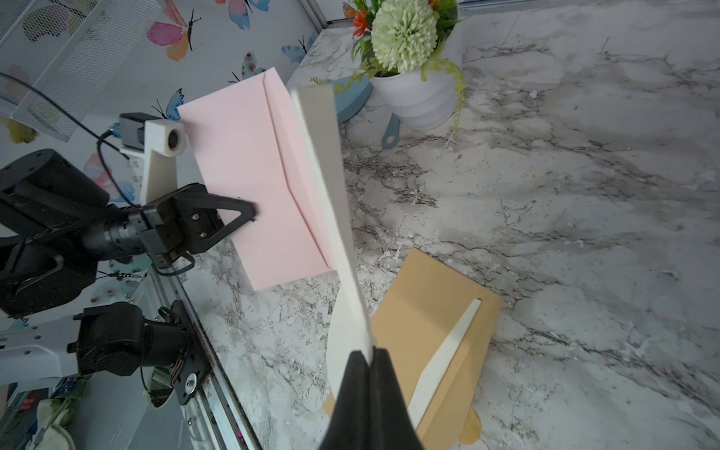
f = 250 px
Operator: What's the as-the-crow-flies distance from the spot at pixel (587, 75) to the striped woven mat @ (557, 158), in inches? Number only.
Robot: Striped woven mat not found.
Operator: Point to a white pot, then give the depth in inches.
Robot: (416, 98), 12.6 inches
